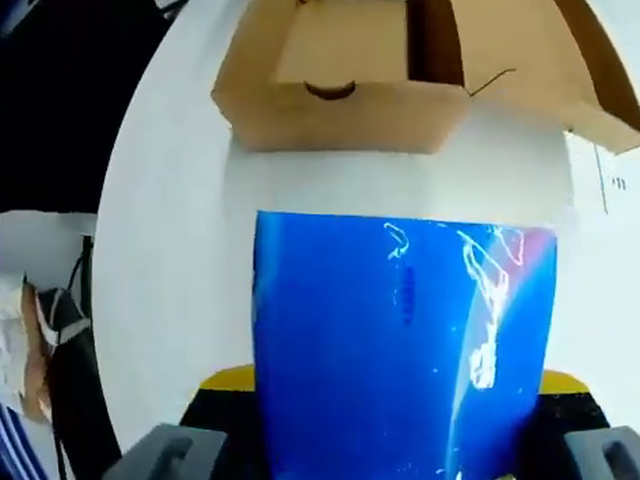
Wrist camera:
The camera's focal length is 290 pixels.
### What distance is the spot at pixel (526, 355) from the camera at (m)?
0.054

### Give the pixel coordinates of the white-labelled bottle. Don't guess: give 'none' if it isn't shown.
none

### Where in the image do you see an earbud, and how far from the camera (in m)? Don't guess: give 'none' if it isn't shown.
none

